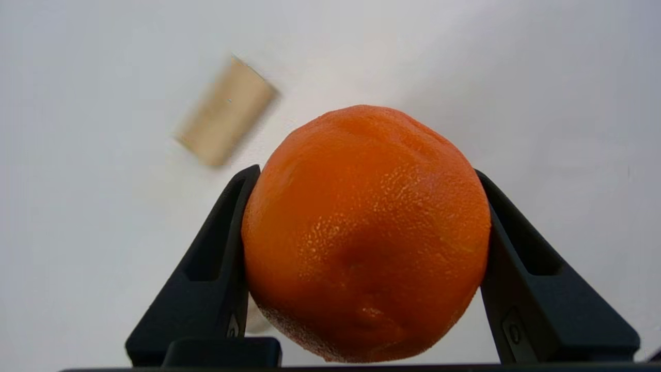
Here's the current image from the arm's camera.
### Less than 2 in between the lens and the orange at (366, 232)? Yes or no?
No.

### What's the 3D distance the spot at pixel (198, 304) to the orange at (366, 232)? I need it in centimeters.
About 3.8 cm, straight-line.

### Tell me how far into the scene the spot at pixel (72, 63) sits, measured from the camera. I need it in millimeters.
Around 208 mm.

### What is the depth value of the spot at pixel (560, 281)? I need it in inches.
It's 2.9 in away.

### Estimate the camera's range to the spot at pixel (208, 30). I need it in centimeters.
About 20.1 cm from the camera.

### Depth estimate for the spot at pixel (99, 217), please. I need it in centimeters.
Estimated at 22.1 cm.

